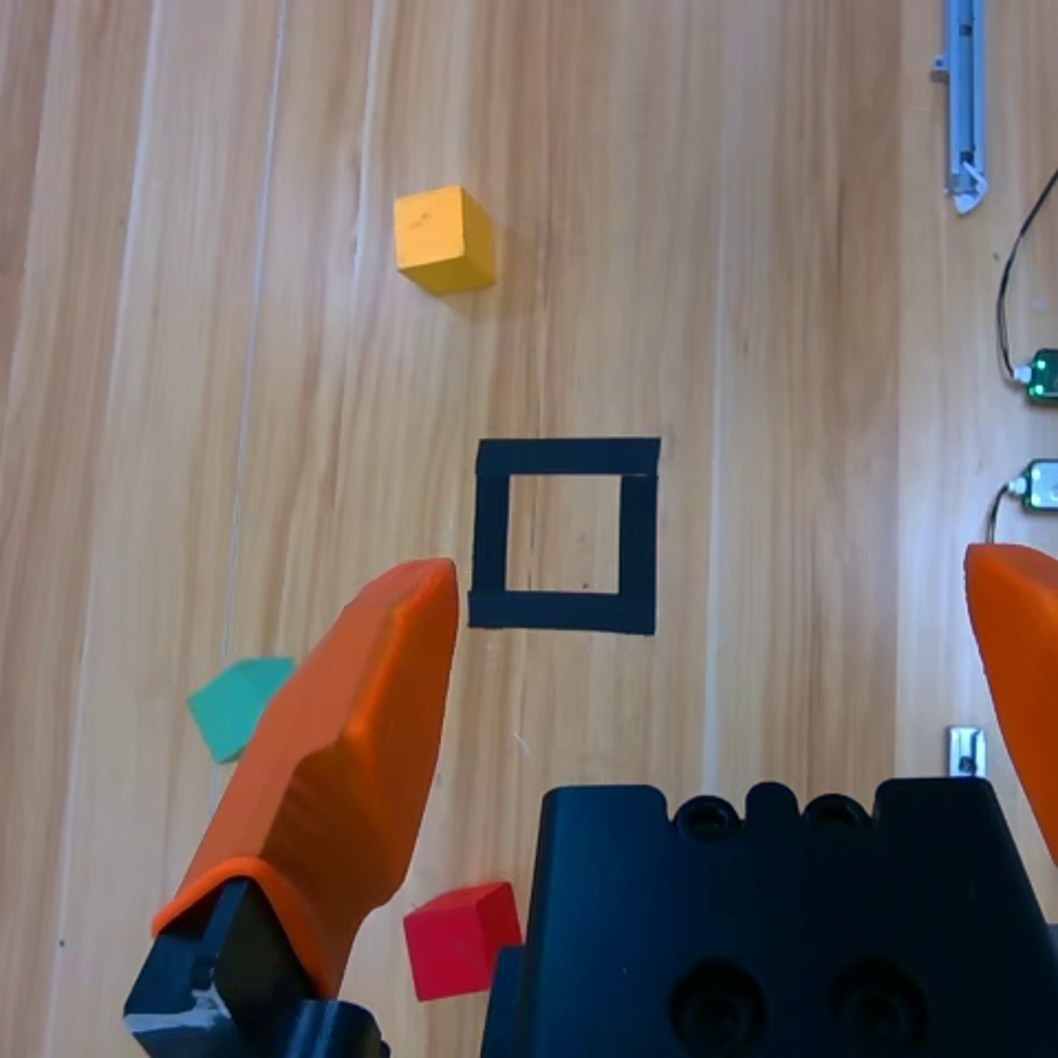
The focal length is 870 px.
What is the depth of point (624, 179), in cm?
47.2
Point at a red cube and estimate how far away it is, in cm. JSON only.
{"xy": [459, 937], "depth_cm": 40.2}
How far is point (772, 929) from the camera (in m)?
0.07
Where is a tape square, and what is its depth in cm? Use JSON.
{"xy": [565, 607], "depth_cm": 45.3}
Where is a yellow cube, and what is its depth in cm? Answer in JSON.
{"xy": [446, 239], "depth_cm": 45.0}
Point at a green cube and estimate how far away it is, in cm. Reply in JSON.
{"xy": [239, 706], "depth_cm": 44.7}
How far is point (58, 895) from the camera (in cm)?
51.1
